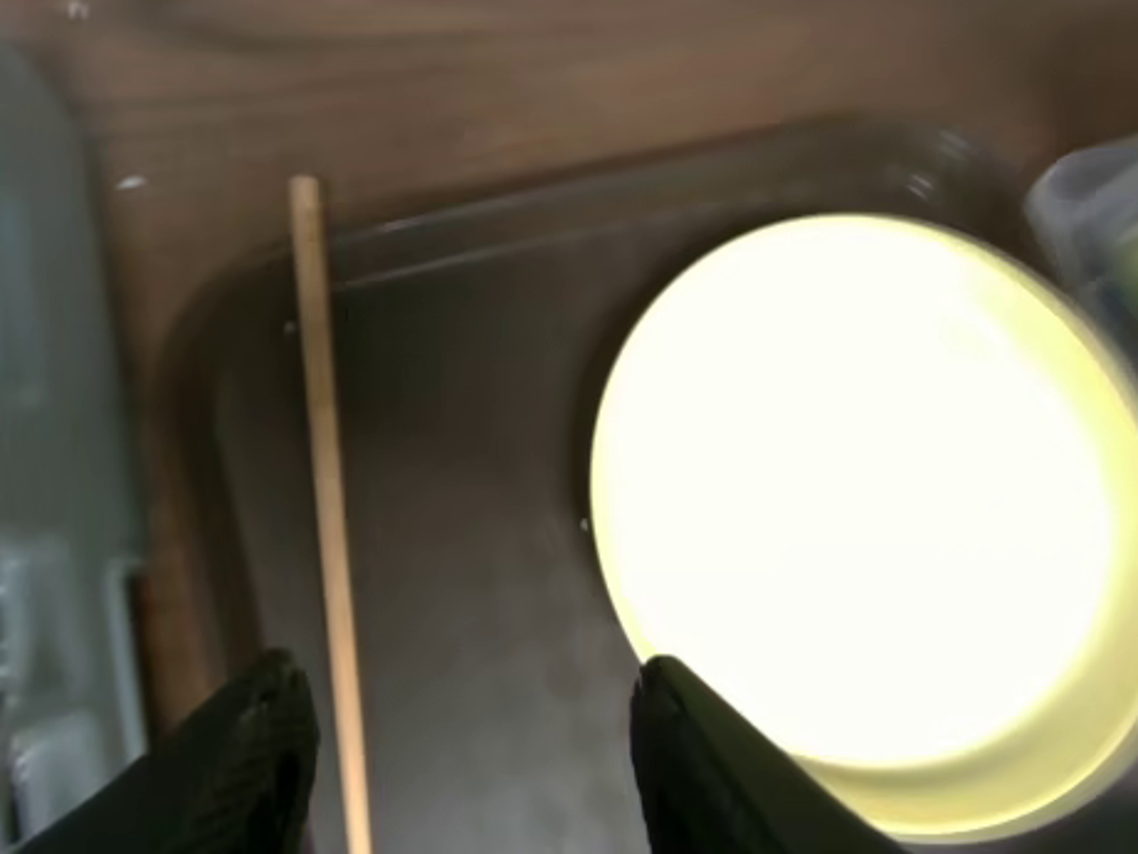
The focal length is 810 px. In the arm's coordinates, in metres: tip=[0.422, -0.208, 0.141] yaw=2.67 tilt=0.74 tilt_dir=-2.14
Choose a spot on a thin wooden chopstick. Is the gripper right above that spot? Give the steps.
Thin wooden chopstick: pixel (302, 186)
Going straight down, the gripper lands at: (419, 663)
Error right in the picture: about -0.044 m
Error up in the picture: about 0.153 m
Picture right, in the arm's axes = (cos(yaw), sin(yaw)) = (cos(2.67), sin(2.67)) = (-0.891, 0.454)
Picture up, in the arm's axes = (-sin(yaw), cos(yaw)) = (-0.454, -0.891)
Move = error right * picture right + error up * picture up = -0.044 * (-0.891, 0.454) + 0.153 * (-0.454, -0.891) = (-0.030, -0.156) m
Target = tip + move = (0.422, -0.208) + (-0.030, -0.156) = (0.392, -0.364) m
Distance to move = sqrt((-0.030)^2 + (-0.156)^2) = 0.159 m
Lined up (within 0.02 m)? 0.159 >= 0.02, so no
